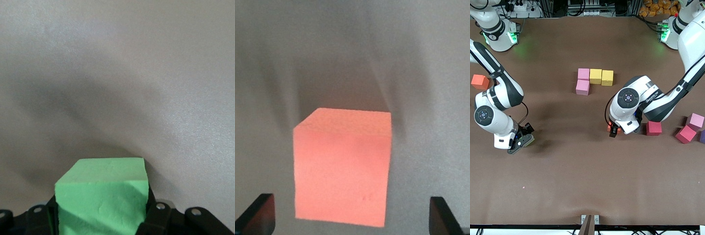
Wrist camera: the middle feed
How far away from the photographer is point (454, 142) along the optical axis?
21.1cm

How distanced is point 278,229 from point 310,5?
0.20 m

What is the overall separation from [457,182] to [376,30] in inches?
5.58

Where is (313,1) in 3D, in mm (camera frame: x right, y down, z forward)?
(-30, -89, 201)

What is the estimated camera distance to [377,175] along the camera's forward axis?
0.16m

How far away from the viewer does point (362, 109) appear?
8.44 inches

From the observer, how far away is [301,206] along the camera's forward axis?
17.5 centimetres

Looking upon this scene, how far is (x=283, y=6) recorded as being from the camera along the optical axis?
0.671 ft

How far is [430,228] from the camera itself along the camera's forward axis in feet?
0.48

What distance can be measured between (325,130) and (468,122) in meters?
0.12

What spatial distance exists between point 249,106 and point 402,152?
0.13 m

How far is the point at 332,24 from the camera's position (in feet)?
0.67

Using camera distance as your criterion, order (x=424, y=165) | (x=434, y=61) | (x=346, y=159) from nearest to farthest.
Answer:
(x=346, y=159), (x=434, y=61), (x=424, y=165)

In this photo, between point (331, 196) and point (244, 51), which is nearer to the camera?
point (331, 196)

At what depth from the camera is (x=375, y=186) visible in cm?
16.4

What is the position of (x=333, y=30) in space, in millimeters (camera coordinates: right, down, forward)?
(-15, -68, 204)

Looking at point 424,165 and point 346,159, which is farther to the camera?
point 424,165

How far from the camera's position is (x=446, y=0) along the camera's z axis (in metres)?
0.19

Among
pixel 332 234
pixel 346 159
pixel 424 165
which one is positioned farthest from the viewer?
pixel 332 234

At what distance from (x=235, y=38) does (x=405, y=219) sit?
0.21 meters

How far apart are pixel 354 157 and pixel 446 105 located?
0.09 metres

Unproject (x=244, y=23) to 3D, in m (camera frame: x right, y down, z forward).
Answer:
(-0.085, -0.075, 0.212)
